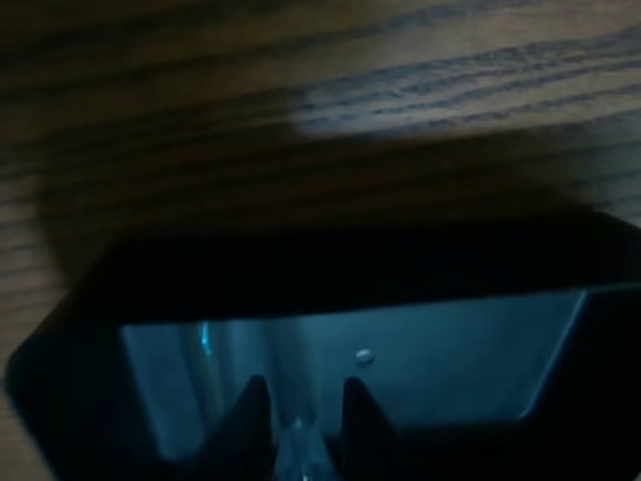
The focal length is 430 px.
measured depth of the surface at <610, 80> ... 5 inches.
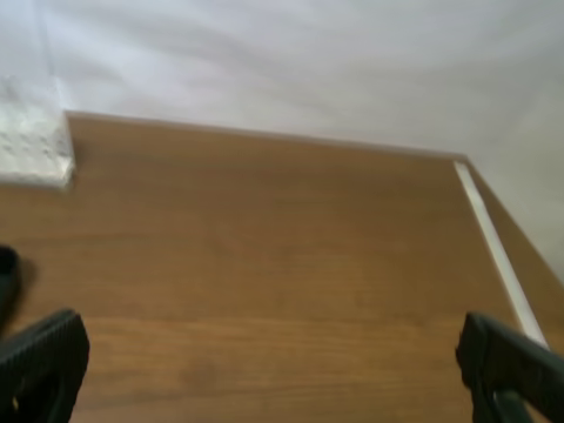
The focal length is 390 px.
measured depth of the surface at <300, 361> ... 16 inches.
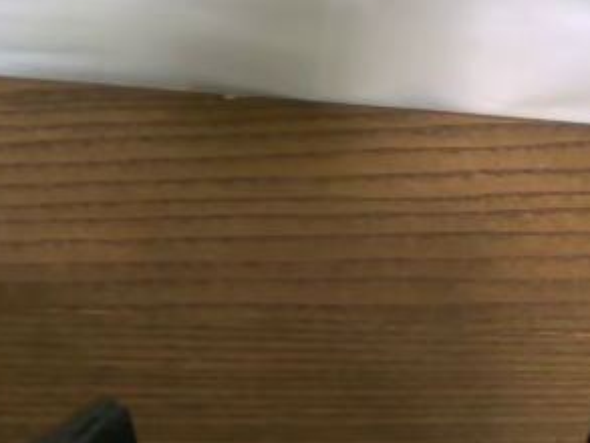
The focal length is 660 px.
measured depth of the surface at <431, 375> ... 8 inches.
